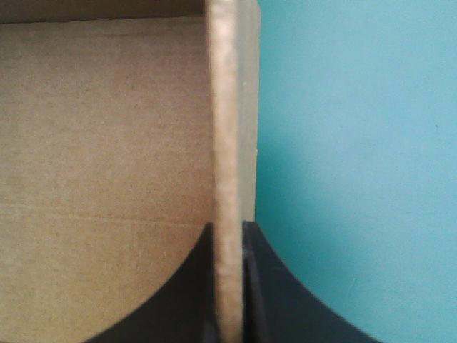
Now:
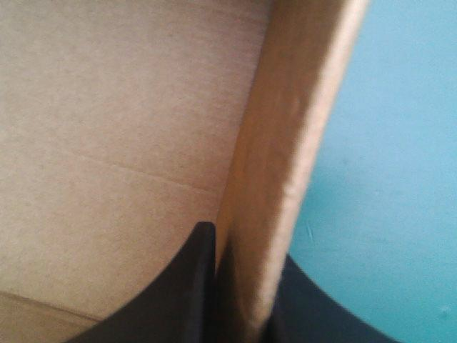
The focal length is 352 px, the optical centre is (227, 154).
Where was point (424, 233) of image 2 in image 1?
[392, 310]
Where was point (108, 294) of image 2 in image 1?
hidden
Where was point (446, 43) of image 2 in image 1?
[397, 185]
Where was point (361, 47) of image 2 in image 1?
[344, 184]
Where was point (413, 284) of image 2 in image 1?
out of view
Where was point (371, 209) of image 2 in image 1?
[355, 289]
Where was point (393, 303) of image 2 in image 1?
out of view
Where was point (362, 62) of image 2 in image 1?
[345, 193]
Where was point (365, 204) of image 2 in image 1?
[351, 285]
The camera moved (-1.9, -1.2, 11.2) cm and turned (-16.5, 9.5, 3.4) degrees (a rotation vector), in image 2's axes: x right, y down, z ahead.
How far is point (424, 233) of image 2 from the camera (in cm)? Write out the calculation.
Match in image 1: (392, 310)
Lens distortion: small
Without the rotation = (392, 310) rotated by (16.5, -9.5, -3.4) degrees = (321, 187)
Parallax in x = 321 - 424 = -103 px
Pixels from centre = 321 - 227 = 94 px
Depth = (focal length × move right - pixels from centre × move ahead) / parallax = (352 × (-1.9) - 94 × 11.2) / (-103) = (-668.8 - 1052.8) / (-103) = -1721.6 / (-103) = 16.7 cm
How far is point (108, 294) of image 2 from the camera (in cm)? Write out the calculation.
Match in image 1: hidden, so can't triangulate
Estimated depth ≈ 17.6 cm
